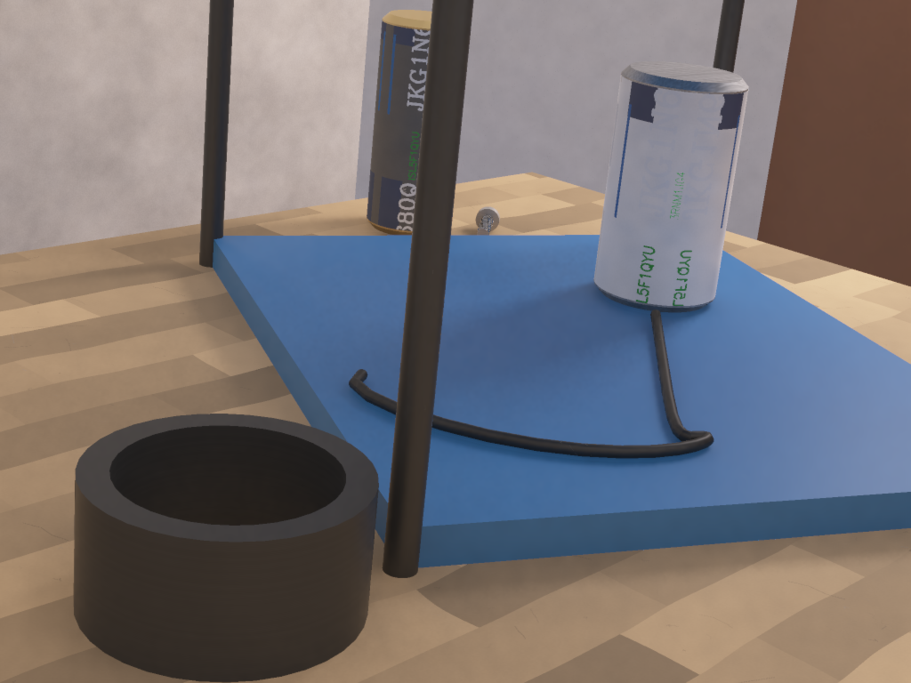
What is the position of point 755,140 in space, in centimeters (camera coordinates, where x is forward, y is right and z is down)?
(347.5, 68.4, -45.9)

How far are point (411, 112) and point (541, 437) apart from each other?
0.35 meters

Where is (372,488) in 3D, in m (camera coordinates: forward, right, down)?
(0.493, -0.027, 0.048)

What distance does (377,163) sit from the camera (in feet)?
3.10

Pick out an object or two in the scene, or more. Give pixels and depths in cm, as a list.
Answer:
- bolt [487,220]: 96.5 cm

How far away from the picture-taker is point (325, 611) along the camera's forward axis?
0.47m

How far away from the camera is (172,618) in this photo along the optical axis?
458mm

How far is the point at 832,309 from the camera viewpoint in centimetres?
89.4

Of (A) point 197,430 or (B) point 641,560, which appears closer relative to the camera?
(A) point 197,430

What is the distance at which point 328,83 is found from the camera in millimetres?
1254

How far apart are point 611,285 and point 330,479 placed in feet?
1.06

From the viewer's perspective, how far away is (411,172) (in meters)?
0.94

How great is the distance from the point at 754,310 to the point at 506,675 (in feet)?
1.27

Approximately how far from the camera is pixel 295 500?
534mm

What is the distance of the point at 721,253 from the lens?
80.9 cm

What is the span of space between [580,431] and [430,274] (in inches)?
6.35

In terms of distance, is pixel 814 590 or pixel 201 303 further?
pixel 201 303

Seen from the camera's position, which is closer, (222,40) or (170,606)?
(170,606)
